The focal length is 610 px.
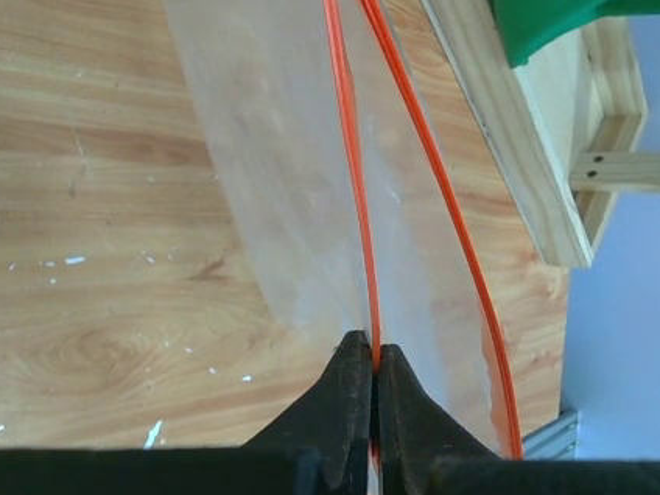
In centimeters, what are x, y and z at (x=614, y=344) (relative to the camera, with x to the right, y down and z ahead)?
(35.4, 12.1, 72.6)

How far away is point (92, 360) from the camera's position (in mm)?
298

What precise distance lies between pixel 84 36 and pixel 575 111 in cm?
54.2

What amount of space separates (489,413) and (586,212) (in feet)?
0.804

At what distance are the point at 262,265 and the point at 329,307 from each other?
62 millimetres

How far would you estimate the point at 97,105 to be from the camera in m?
0.292

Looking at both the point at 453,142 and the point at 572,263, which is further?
the point at 572,263

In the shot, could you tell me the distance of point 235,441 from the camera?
14.29 inches

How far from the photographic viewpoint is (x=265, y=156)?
0.357 meters

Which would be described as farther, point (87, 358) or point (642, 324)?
point (642, 324)

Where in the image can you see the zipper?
(354, 136)

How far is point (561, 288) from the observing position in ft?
2.280

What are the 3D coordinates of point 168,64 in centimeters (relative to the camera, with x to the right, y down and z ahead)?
(-8.0, -9.1, 31.6)

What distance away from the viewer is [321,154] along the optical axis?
1.250ft

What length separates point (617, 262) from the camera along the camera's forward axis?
720 mm

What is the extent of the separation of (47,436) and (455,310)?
1.114 feet

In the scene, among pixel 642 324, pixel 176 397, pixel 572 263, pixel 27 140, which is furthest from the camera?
pixel 642 324

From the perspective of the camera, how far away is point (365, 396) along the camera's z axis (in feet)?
0.346
